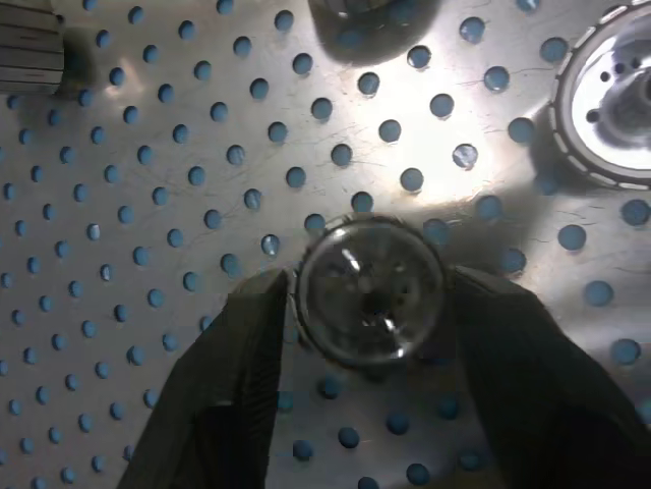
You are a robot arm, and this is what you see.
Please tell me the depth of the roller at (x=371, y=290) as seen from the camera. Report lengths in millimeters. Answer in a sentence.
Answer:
That's 99 mm.
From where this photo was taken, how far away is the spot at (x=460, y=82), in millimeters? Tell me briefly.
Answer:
Approximately 109 mm.
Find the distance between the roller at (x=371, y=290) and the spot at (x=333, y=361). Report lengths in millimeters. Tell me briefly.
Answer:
Close to 23 mm.
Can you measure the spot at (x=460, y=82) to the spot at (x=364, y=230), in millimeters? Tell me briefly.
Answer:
Somewhere around 49 mm.
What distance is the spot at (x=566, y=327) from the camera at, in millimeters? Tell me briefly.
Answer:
102 mm, roughly.
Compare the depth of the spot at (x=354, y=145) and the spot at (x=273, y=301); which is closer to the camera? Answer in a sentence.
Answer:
The spot at (x=273, y=301) is in front.
